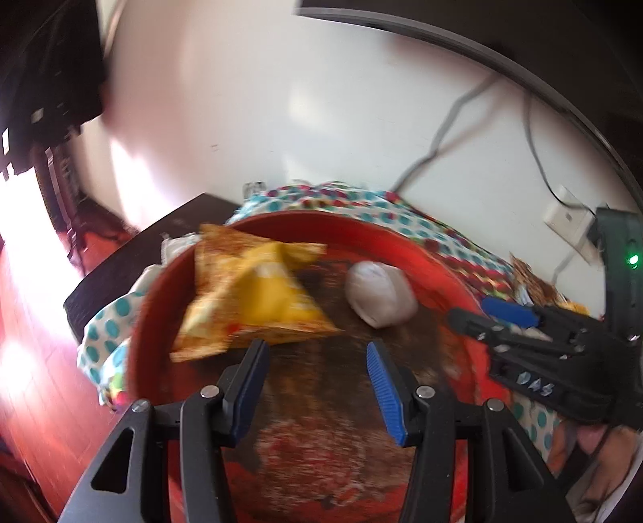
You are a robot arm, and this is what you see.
measured depth of pixel (382, 142) - 37.8 centimeters
camera-to-pixel (440, 293) distance - 26.6 centimeters
pixel (510, 379) depth estimate - 9.0 centimeters
distance camera to pixel (299, 167) - 47.8 centimeters
measured depth of pixel (188, 102) - 46.2 centimeters
Euclidean pixel (351, 308)–pixel (382, 142) - 31.4 centimeters
depth at pixel (223, 386) - 7.9 centimeters
